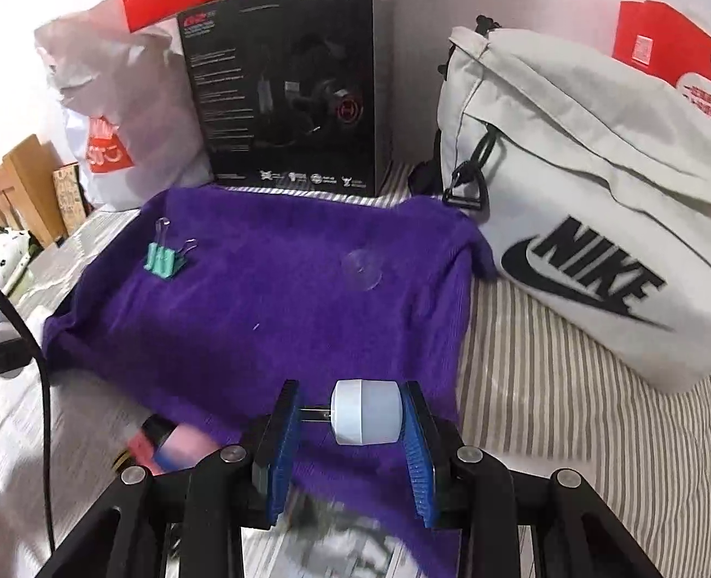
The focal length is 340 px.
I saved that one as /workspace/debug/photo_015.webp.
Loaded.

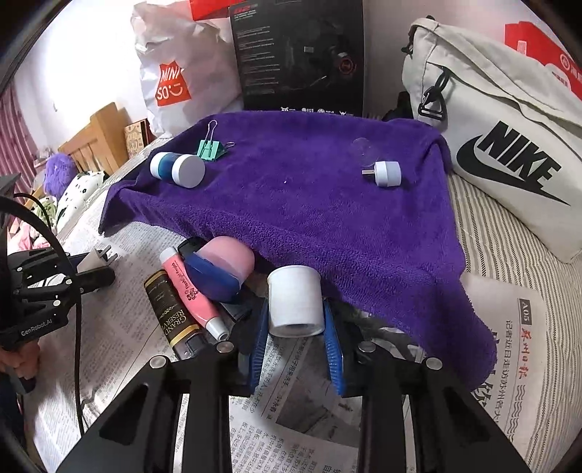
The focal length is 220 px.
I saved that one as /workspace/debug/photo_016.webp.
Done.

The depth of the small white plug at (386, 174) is 17.2 centimeters.
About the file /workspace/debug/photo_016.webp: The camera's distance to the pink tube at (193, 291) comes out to 12.9 centimeters.
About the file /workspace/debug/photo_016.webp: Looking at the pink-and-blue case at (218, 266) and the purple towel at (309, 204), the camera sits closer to the pink-and-blue case.
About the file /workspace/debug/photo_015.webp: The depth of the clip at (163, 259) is 27.8 centimeters.
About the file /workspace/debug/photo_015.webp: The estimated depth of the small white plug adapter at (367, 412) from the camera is 10.2 centimeters.
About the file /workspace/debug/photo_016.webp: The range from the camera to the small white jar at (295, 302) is 10.3 centimeters.
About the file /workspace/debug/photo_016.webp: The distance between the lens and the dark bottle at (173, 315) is 12.0 centimeters.
